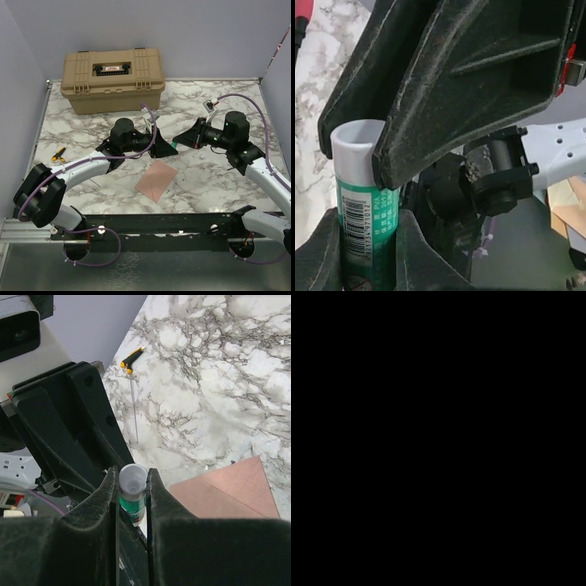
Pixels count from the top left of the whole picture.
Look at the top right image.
The green glue stick at (366, 240) and the red-handled screwdriver at (299, 23): which one is nearer to the camera?
Answer: the green glue stick
In this image, is the surface at (434, 175) over 30 cm away from the camera?
Answer: yep
What is the distance between the green glue stick at (366, 240) and the red-handled screwdriver at (299, 23), measured point to point? Roughly is fine.
Answer: about 42 cm
